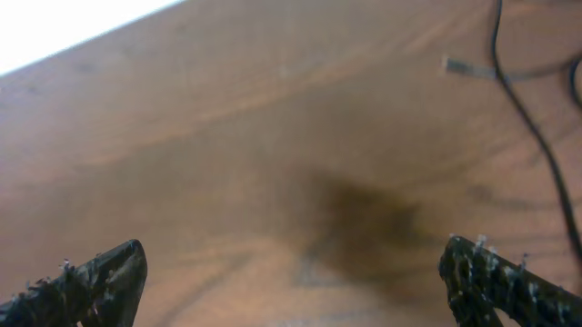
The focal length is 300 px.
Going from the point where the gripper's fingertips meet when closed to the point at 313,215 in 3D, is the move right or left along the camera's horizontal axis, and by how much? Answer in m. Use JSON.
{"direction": "right", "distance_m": 0.024}

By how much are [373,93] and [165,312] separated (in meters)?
0.308

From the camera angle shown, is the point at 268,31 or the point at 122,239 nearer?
the point at 122,239

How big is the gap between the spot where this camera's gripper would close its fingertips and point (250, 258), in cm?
19.3

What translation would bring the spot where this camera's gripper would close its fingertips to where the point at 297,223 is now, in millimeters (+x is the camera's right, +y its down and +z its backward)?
(9, 24, -186)

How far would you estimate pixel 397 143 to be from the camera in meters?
0.295

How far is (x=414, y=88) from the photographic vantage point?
0.323 meters

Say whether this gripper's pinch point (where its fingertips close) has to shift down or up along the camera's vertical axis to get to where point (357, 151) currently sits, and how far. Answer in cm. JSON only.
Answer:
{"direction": "up", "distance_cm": 4.6}

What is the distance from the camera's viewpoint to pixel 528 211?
0.770 ft

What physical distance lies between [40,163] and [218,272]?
1.150ft

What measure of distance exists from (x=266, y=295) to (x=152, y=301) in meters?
0.116

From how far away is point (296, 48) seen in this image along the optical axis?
0.407m

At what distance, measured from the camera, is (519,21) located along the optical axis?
330mm

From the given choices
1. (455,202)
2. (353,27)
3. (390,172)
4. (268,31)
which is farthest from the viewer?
(268,31)

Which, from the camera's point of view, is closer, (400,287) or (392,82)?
(400,287)

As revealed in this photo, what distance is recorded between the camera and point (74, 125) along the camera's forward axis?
1.491ft

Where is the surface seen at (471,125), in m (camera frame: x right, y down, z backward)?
(0.177, -0.035, -0.283)

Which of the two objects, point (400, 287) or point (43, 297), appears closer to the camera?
point (43, 297)

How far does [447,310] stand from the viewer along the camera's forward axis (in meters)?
0.217

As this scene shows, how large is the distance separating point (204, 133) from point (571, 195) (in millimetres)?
365

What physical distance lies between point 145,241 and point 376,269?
238 millimetres

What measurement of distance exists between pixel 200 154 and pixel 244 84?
11.6 centimetres

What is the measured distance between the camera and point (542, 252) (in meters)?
0.219

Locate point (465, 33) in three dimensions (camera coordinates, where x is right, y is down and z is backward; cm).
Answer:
(20.7, -15.1, -34.2)

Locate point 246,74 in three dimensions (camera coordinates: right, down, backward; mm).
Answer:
(-57, -120, -407)

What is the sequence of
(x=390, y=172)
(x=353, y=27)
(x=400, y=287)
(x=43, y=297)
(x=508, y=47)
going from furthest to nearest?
(x=353, y=27) → (x=508, y=47) → (x=390, y=172) → (x=400, y=287) → (x=43, y=297)

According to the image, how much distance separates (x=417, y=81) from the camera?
0.326 m
